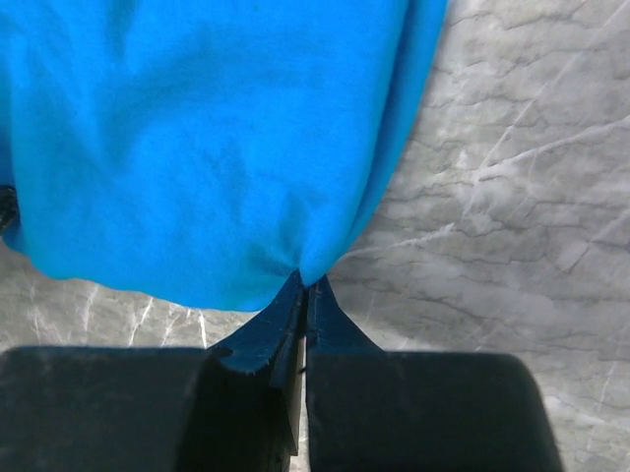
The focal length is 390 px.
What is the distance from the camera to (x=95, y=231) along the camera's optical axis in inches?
6.45

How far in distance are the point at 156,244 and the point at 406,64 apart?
115mm

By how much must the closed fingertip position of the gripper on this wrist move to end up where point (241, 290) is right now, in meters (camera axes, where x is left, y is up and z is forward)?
(0.027, -0.004, 0.004)

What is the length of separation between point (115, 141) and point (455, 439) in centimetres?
15.2

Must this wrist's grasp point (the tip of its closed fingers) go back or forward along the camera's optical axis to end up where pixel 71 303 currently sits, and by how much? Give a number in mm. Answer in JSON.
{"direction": "forward", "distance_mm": 61}

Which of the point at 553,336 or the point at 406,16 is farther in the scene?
the point at 553,336

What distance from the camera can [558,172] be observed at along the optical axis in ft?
0.36

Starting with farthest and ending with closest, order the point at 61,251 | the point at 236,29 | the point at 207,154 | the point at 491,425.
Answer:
1. the point at 61,251
2. the point at 207,154
3. the point at 236,29
4. the point at 491,425

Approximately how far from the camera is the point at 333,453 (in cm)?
2.9

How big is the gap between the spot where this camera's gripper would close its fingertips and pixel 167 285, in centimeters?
6.2

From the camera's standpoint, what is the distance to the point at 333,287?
151 millimetres

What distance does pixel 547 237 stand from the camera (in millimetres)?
118

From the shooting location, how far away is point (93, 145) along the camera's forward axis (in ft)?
0.48

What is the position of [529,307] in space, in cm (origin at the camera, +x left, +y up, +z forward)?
(-7.0, -2.5, 13.0)

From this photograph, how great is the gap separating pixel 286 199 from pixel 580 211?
0.293 ft

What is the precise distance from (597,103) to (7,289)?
0.29 meters

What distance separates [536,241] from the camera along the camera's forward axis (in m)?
0.12

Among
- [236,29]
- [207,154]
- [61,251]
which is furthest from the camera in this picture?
[61,251]

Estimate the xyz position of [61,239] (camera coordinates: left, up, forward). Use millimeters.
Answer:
(116, -2, 171)

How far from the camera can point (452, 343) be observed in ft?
0.48

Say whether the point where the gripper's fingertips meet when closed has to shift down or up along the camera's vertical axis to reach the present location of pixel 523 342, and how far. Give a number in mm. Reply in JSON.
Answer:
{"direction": "down", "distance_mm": 20}

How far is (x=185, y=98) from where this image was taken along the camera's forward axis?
12.9 centimetres

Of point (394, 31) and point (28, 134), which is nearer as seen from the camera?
point (394, 31)

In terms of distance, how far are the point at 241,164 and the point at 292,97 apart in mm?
30

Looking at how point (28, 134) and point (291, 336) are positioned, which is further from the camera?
point (28, 134)

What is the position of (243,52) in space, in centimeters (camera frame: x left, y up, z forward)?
(2.4, 5.5, 11.6)

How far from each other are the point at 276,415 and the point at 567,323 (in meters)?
0.11
